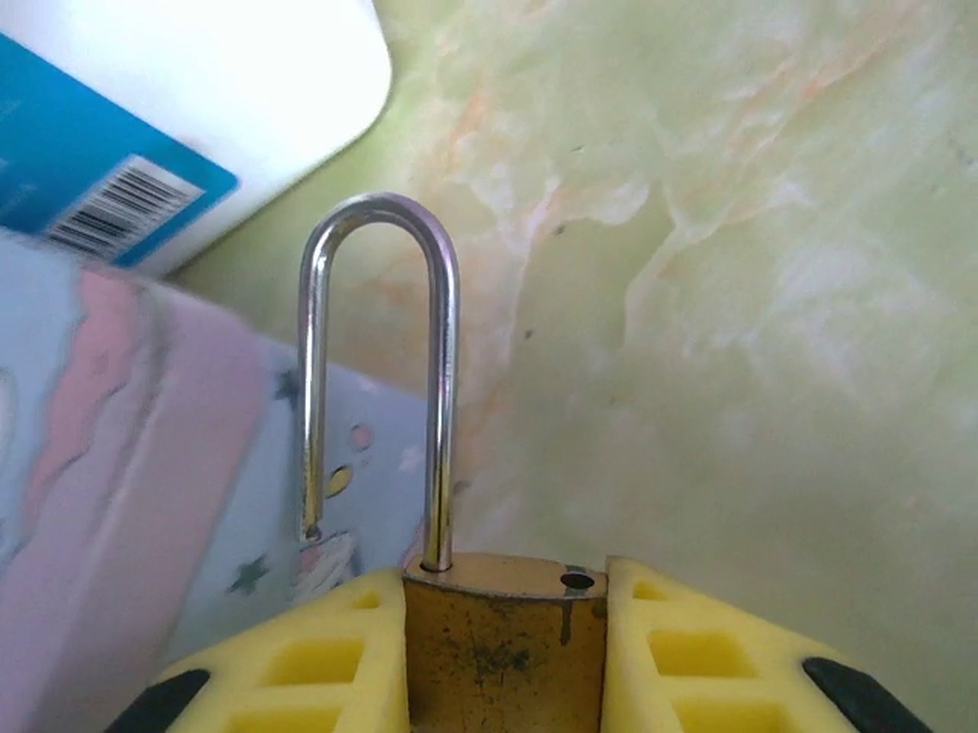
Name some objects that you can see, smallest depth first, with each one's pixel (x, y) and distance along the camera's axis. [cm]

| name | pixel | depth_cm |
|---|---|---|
| pink and blue package | [150, 486] | 7.5 |
| white plastic bottle | [133, 133] | 13.6 |

